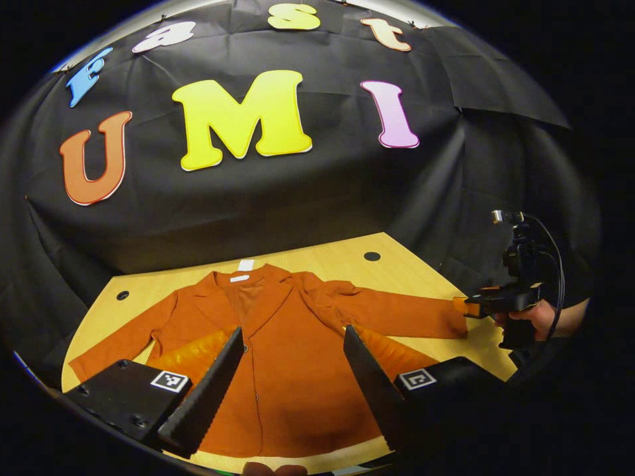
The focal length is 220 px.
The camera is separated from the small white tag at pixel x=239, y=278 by 57.0 centimeters.
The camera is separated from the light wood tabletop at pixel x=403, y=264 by 61.0 centimeters.
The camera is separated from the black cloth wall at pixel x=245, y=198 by 55.1 centimeters.
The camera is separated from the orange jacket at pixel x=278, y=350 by 33.4 centimeters.
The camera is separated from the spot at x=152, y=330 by 34.1 centimeters.
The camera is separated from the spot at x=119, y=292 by 46.1 centimeters.
